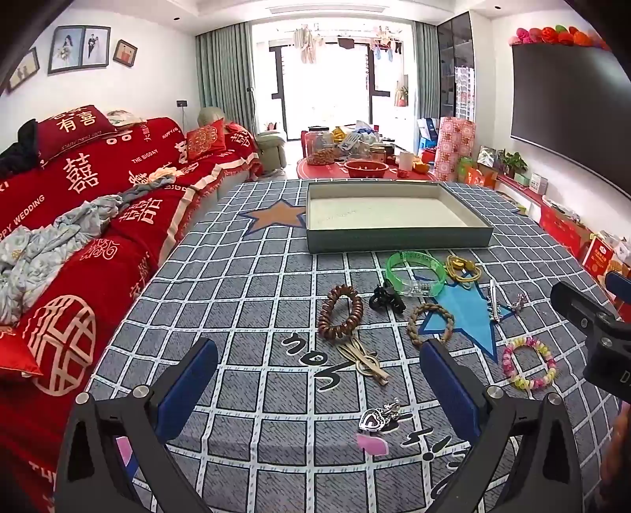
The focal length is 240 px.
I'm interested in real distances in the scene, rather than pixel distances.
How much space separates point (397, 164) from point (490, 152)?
5.839 feet

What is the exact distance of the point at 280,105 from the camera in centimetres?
385.8

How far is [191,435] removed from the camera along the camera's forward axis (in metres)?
0.14

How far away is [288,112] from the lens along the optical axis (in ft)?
13.15

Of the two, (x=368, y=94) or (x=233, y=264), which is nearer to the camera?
(x=233, y=264)

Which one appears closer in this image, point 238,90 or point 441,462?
point 441,462

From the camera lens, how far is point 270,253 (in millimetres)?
331

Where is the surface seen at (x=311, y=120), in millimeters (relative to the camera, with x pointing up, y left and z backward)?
(2894, 128, -4099)

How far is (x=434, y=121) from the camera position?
2.50 metres

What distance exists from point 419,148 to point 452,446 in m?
3.62

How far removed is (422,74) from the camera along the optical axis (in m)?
2.33

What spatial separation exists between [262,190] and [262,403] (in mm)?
509

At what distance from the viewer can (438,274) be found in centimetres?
27.3

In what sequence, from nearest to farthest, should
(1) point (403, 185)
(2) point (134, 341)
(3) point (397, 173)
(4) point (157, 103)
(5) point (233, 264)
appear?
(2) point (134, 341) < (5) point (233, 264) < (1) point (403, 185) < (3) point (397, 173) < (4) point (157, 103)

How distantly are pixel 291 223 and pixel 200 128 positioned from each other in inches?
85.81

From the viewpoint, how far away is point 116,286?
591 mm

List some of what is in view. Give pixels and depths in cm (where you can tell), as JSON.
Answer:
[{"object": "red sofa", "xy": [49, 187]}, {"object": "pink-yellow bead bracelet", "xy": [531, 363]}, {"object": "empty grey-green box", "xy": [398, 215], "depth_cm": 40.2}, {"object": "brown coil band", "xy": [340, 312]}, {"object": "green bangle", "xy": [414, 272]}, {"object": "silver heart charm", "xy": [373, 417], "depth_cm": 14.9}]

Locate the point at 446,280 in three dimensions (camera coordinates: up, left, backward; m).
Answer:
(-0.012, -0.156, -0.267)
